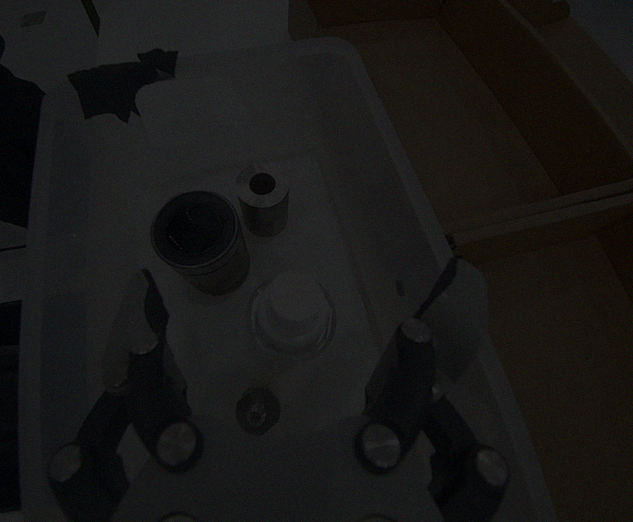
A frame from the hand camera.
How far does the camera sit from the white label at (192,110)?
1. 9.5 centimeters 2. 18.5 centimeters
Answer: 2. 18.5 centimeters
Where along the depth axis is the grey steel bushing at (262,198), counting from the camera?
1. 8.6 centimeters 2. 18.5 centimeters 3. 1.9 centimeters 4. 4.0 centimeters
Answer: 2. 18.5 centimeters
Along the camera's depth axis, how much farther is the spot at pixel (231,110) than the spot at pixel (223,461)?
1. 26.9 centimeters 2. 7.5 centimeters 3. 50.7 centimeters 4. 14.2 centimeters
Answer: 4. 14.2 centimeters
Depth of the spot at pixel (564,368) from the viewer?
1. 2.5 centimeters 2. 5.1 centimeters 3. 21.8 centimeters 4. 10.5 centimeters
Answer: 3. 21.8 centimeters
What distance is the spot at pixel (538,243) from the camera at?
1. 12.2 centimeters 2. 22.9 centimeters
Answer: 2. 22.9 centimeters
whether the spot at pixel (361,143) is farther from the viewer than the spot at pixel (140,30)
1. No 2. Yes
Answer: 1. No
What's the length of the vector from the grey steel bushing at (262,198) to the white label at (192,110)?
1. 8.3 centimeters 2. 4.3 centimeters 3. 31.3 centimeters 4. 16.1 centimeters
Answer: 1. 8.3 centimeters
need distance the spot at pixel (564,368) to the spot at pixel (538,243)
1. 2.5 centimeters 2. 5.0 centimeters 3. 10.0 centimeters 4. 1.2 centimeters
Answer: 3. 10.0 centimeters
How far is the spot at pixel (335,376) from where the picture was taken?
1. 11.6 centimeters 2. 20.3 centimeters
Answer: 2. 20.3 centimeters
